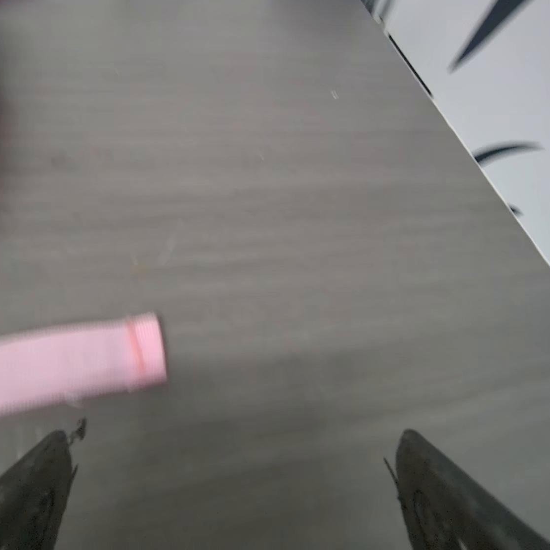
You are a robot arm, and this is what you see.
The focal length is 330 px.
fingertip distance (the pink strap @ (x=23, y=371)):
4 inches.
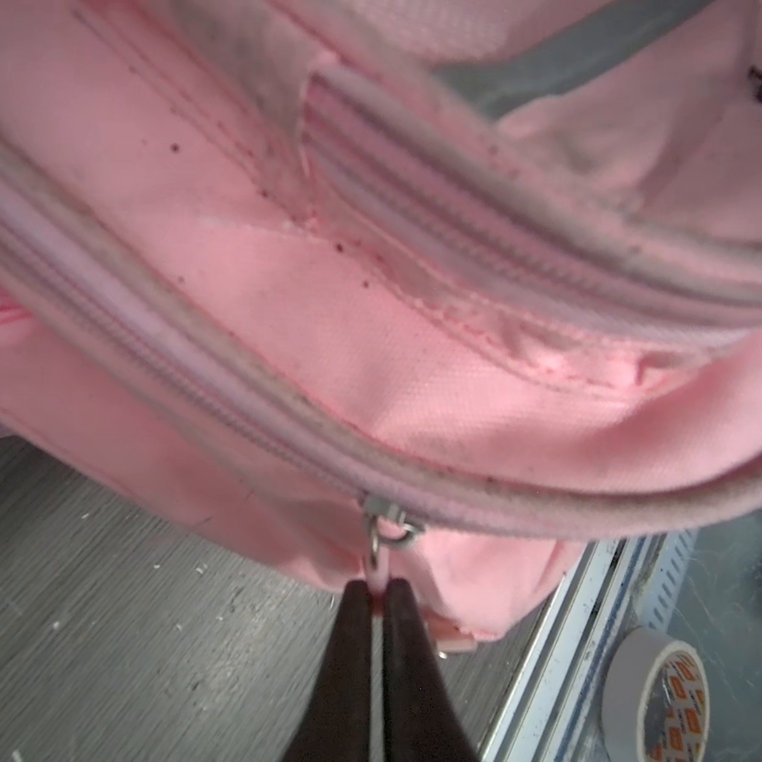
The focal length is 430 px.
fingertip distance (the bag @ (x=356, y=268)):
3 inches.
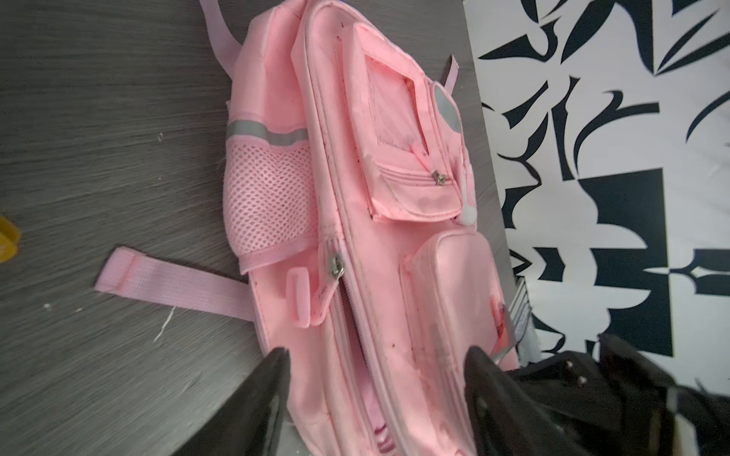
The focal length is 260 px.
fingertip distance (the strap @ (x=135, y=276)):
7 inches.
